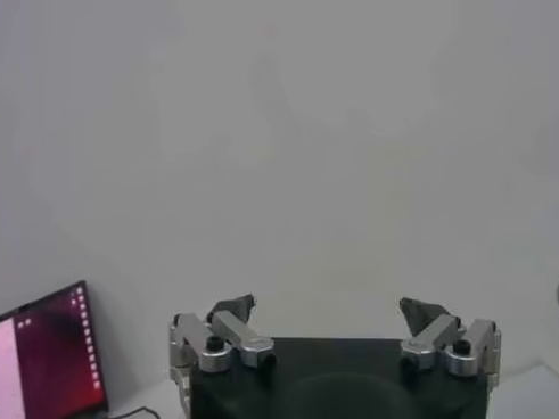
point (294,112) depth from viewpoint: 67.0 centimeters.
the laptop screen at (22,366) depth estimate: 78.0 centimeters.
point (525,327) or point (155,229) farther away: Point (155,229).
